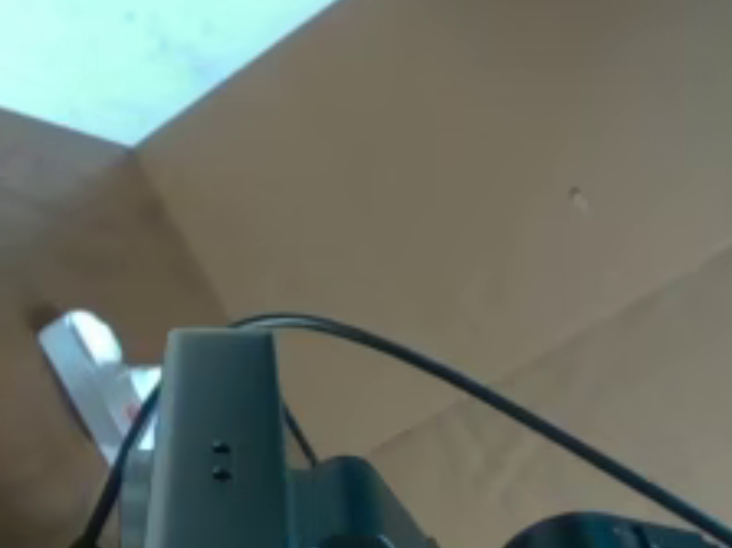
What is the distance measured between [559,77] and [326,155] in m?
0.241

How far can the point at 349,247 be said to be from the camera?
1.105m

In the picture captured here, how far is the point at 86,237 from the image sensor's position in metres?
0.903

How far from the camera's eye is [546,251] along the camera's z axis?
41.81 inches

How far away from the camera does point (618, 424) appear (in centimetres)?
103.6

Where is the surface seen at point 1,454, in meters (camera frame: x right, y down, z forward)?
(-0.208, 0.103, 0.583)

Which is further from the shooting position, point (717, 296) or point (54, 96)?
point (717, 296)

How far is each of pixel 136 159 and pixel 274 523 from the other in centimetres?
110.8

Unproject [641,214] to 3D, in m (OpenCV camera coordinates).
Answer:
(0.254, -0.054, 1.047)

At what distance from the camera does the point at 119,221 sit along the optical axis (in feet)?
3.270

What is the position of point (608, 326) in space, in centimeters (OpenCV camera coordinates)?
(22.5, 5.1, 104.4)

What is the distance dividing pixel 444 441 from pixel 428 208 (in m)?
0.233

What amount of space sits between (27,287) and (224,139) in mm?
443

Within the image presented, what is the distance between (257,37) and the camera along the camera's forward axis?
3.625 feet

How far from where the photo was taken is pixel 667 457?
40.37 inches

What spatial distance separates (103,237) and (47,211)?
9.6cm

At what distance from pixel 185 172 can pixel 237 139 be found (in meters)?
0.067

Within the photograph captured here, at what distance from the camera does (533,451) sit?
1050 mm

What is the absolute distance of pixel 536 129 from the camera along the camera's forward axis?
107.2 cm
